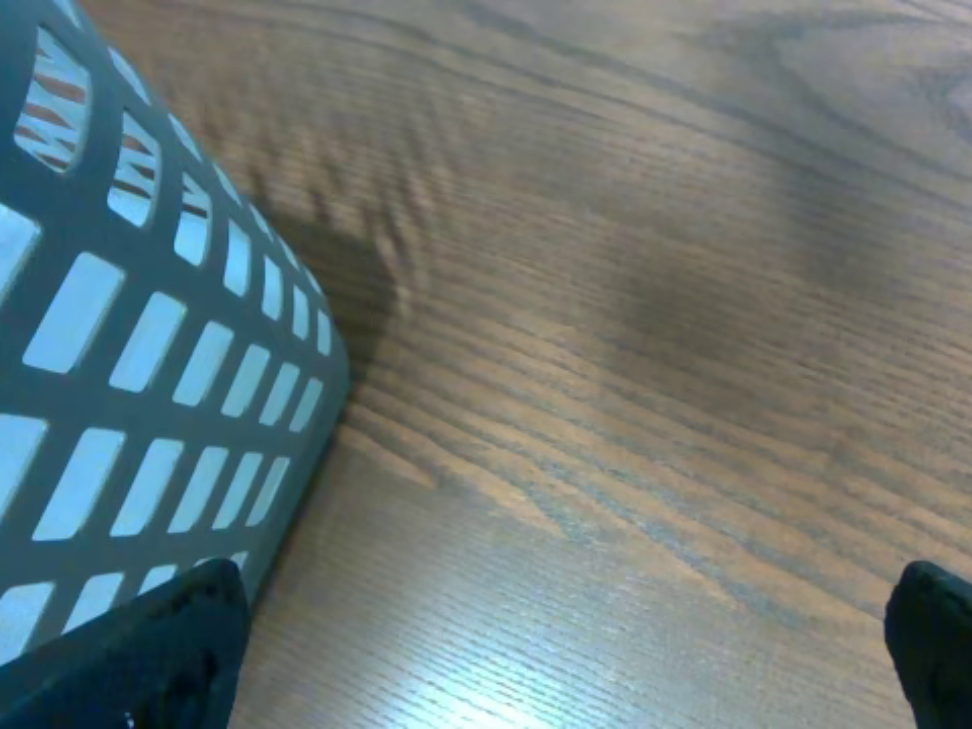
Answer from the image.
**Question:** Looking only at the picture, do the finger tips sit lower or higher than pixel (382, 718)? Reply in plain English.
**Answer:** The finger tips are higher in the picture.

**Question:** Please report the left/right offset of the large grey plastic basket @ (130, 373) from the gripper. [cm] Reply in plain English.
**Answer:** 10.1 centimetres left to line up with the large grey plastic basket @ (130, 373).

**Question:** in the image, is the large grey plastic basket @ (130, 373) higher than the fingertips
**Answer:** Yes.

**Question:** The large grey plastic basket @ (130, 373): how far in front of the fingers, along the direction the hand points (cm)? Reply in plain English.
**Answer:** Around 6.5 centimetres forward.

